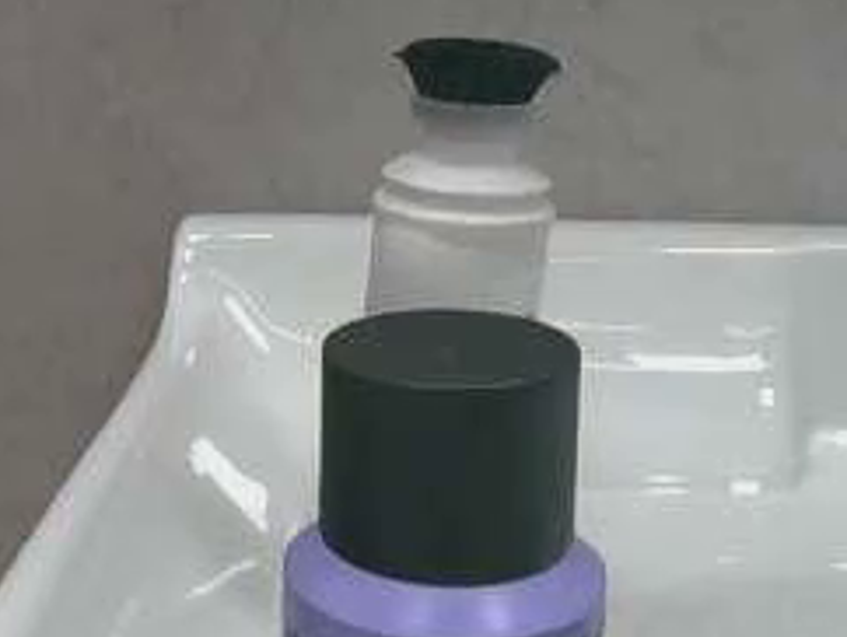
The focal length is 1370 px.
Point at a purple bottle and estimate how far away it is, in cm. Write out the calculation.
Pixel: (442, 593)
Endpoints: (285, 568), (603, 568)
Apparent size = 603 − 285 = 318 px
Actual size ≈ 4.2 cm
Depth = focal length × actual size / apparent size = 1370 × 4.2 / 318 = 18.1 cm
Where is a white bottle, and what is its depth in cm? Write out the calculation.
Pixel: (463, 208)
Endpoints: (382, 173), (546, 185)
Apparent size = √((546 − 382)² + (185 − 173)²) = 164 px
Actual size ≈ 3.5 cm
Depth = focal length × actual size / apparent size = 1370 × 3.5 / 164 = 29.2 cm
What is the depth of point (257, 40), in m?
0.48
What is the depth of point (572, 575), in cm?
17.7
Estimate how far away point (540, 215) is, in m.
0.29
